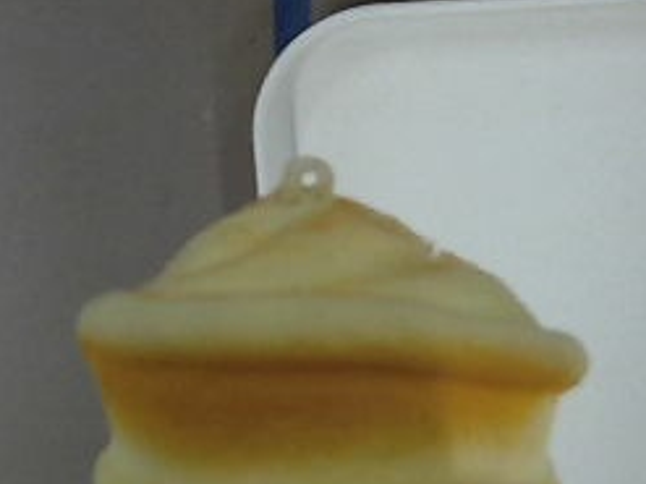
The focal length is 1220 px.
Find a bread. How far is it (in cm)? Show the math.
Location: (328, 393)
Edges: (97, 460), (549, 434)
Size in pixels = sqrt((549 - 97)^2 + (460 - 434)^2) = 453 px
Actual size: about 5.0 cm
Depth = focal length * actual size / size in pixels = 1220 * 5.0 / 453 = 13.5 cm
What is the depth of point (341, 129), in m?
0.336
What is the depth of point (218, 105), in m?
0.339
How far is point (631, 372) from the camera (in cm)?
36.0
